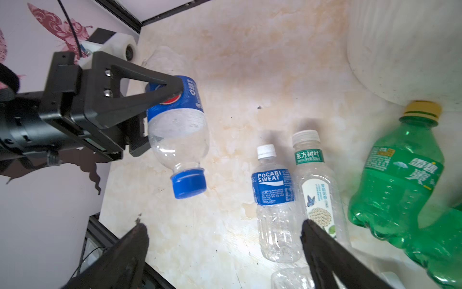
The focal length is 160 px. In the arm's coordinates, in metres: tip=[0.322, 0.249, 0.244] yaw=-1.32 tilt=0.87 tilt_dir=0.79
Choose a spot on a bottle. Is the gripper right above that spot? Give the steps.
Bottle: pixel (279, 232)
Going straight down, the gripper lands at: (283, 200)
Offset right in the image ≈ -0.008 m
Offset up in the image ≈ -0.041 m
Image right, in the arm's axes = (cos(yaw), sin(yaw)) = (cos(-1.32), sin(-1.32)) = (0.248, -0.969)
Image up, in the arm's axes = (-sin(yaw), cos(yaw)) = (0.969, 0.248)
Move = offset right × image right + offset up × image up = -0.008 × (0.248, -0.969) + (-0.041) × (0.969, 0.248) = (-0.042, -0.002) m
Target = tip + move = (0.322, 0.249) + (-0.042, -0.002) = (0.280, 0.247) m
Length of the move = √((-0.042)² + (-0.002)²) = 0.042 m
Lined up (within 0.02 m)? 0.042 ≥ 0.02, so no
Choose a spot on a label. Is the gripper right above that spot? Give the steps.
Label: pixel (272, 183)
Going straight down, the gripper lands at: (283, 200)
Offset right in the image ≈ -0.014 m
Offset up in the image ≈ 0.023 m
Image right, in the arm's axes = (cos(yaw), sin(yaw)) = (cos(-1.32), sin(-1.32)) = (0.248, -0.969)
Image up, in the arm's axes = (-sin(yaw), cos(yaw)) = (0.969, 0.248)
Move = offset right × image right + offset up × image up = -0.014 × (0.248, -0.969) + 0.023 × (0.969, 0.248) = (0.019, 0.019) m
Target = tip + move = (0.322, 0.249) + (0.019, 0.019) = (0.341, 0.268) m
Length of the move = √(0.019² + 0.019²) = 0.027 m
Lined up (within 0.02 m)? 0.027 ≥ 0.02, so no
